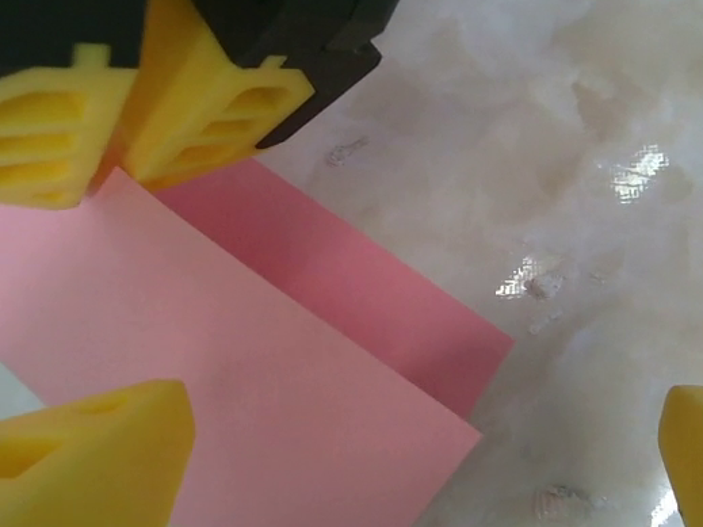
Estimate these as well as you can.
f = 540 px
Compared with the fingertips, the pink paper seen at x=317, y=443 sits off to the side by 21 millimetres to the left.
